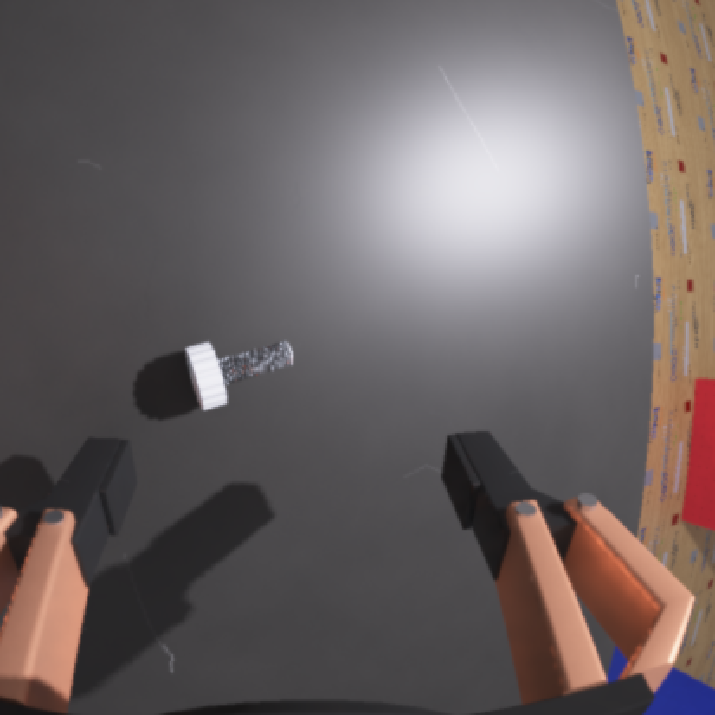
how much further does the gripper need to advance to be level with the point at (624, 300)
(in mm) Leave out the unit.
95

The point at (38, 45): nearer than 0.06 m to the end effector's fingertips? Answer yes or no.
no

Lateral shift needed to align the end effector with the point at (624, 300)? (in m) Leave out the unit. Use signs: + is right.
0.16

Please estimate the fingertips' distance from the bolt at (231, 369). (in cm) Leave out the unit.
4

